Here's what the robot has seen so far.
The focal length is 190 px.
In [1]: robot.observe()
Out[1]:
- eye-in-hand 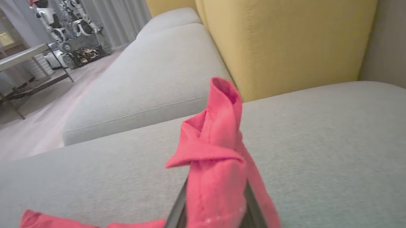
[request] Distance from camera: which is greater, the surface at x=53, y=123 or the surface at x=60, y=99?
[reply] the surface at x=60, y=99
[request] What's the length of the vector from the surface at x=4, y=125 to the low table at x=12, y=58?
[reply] 0.62 m
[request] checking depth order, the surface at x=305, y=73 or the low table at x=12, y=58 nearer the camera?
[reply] the surface at x=305, y=73
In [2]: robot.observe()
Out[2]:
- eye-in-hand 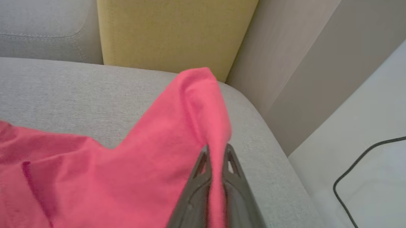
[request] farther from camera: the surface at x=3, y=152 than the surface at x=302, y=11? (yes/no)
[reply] no
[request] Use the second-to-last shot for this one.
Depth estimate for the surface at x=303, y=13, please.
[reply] 0.38 m
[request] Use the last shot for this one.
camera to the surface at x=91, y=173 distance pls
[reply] 0.14 m
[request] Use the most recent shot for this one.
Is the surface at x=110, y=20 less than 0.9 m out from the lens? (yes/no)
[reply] yes
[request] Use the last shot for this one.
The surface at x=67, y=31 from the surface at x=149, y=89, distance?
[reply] 0.28 m
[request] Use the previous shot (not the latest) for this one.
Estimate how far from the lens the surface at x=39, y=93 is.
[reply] 2.37 m
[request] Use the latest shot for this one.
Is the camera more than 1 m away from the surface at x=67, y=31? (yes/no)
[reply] no
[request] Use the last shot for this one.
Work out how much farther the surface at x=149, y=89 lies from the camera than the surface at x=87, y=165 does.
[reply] 0.16 m
